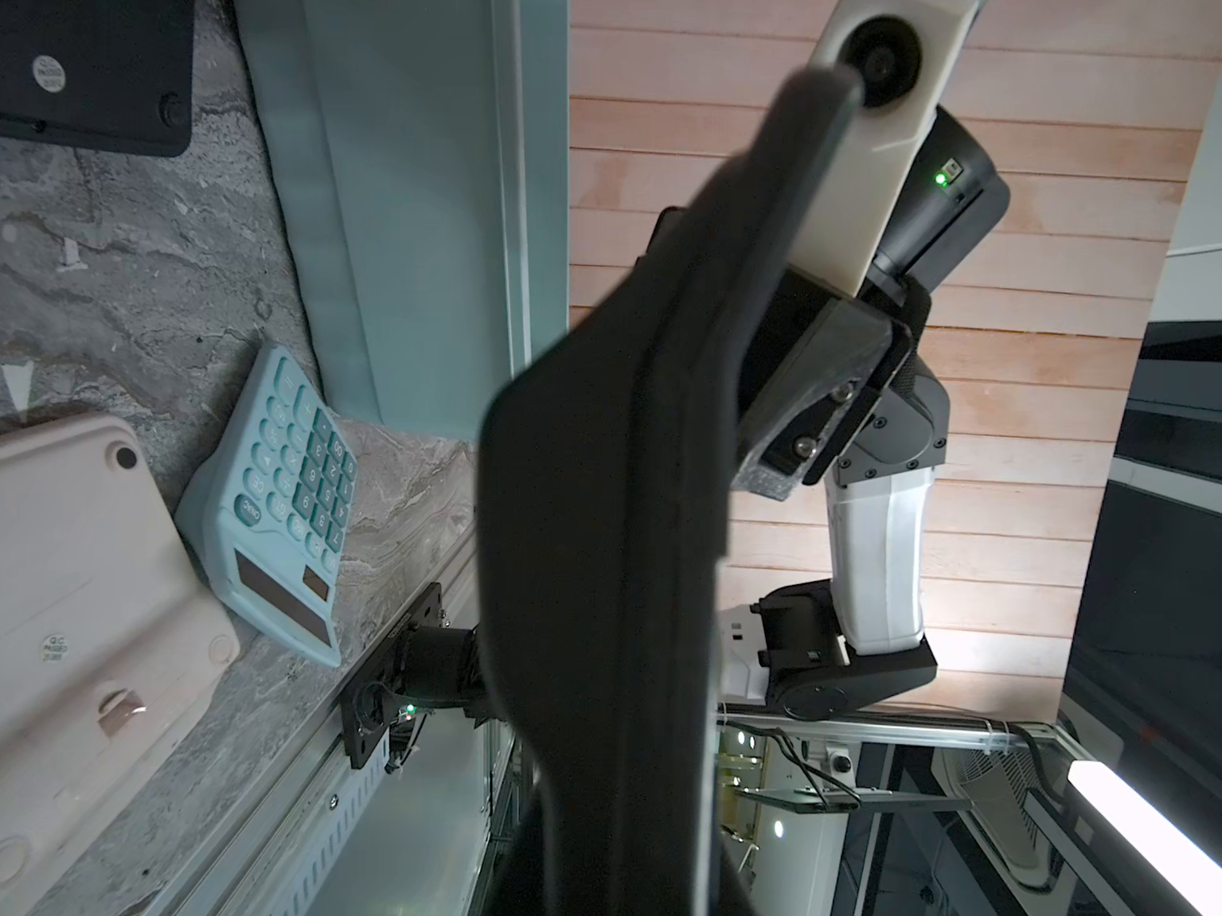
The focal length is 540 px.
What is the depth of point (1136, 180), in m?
0.692
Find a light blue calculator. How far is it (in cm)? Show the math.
Position in the image: (265, 504)
Endpoints: (254, 625), (279, 346)
Apparent span = √((279 - 254)² + (625 - 346)²) = 280 px
Physical span ≈ 13.7 cm
Distance = focal length · physical span / apparent span = 540 · 13.7 / 280 = 26.4 cm
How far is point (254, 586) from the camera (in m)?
0.250
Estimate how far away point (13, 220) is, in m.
0.173
